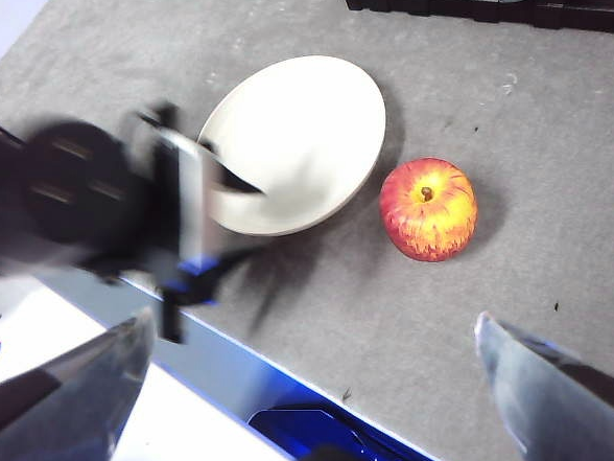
| the surface at (x=364, y=81) range from camera | 0.44 m |
| the red apple @ (x=428, y=207) depth from viewpoint | 0.32 m |
| Euclidean distance the surface at (x=208, y=161) to the yellow plate @ (x=302, y=122) | 0.24 m |
| estimated 3D distance, the red apple @ (x=428, y=207) to the surface at (x=302, y=339) | 0.15 m |
| direct distance the surface at (x=189, y=31)–the surface at (x=160, y=200) | 0.44 m |
| how much farther the surface at (x=29, y=71) is than the surface at (x=160, y=200) | 0.47 m |
| the yellow plate @ (x=302, y=122) depth (from camera) | 0.49 m |
